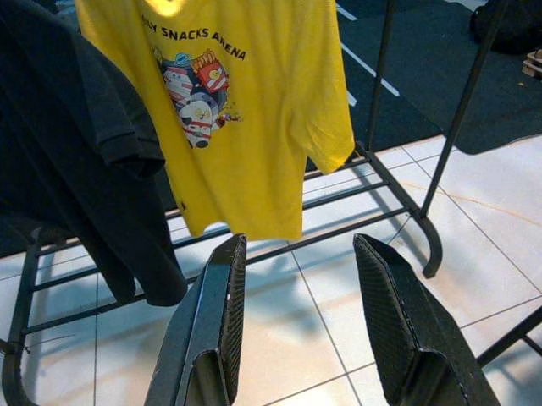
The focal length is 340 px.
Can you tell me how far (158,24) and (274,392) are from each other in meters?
0.731

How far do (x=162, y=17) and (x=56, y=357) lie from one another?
853 mm

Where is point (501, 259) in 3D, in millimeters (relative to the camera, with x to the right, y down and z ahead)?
(648, 173, 937)

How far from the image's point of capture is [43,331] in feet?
2.899

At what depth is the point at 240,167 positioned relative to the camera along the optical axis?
57.9 cm

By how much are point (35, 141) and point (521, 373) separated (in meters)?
1.005

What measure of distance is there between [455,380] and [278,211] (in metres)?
0.572

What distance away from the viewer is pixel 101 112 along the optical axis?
325mm

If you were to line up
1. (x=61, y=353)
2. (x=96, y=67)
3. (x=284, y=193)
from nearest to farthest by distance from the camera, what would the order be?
1. (x=96, y=67)
2. (x=284, y=193)
3. (x=61, y=353)

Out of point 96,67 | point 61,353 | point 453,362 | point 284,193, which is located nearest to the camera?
point 453,362

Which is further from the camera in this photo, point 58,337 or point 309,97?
point 58,337

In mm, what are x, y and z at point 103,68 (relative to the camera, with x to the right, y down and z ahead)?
(-165, -128, 334)

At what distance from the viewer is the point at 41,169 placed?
0.449 metres

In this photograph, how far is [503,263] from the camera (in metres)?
0.928

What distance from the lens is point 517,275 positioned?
900mm

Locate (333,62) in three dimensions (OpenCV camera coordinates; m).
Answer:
(0.070, -0.151, 0.376)

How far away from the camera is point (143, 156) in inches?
14.02

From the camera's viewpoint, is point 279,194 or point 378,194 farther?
point 378,194

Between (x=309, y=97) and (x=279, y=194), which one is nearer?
(x=309, y=97)

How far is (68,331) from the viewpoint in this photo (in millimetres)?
879

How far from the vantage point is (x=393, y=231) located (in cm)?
102.7

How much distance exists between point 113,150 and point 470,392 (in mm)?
337

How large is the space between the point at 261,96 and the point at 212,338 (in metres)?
0.447
